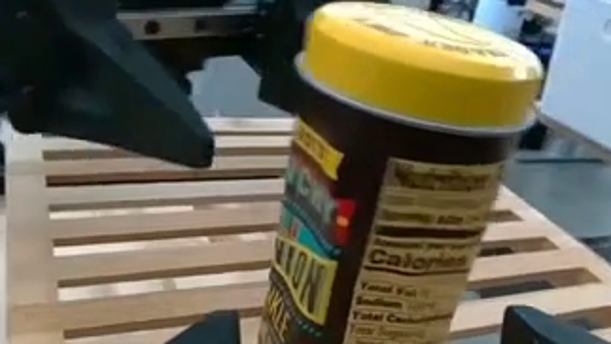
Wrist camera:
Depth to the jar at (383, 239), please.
Approx. 12.5 cm
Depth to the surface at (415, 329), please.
Approx. 13.6 cm
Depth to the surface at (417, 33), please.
Approx. 12.1 cm
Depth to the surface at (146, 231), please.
Approx. 24.6 cm
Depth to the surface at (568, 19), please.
Approx. 108.9 cm
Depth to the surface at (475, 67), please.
Approx. 11.3 cm
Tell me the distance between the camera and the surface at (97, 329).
Approx. 19.1 cm
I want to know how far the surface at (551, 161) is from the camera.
Approx. 330.6 cm
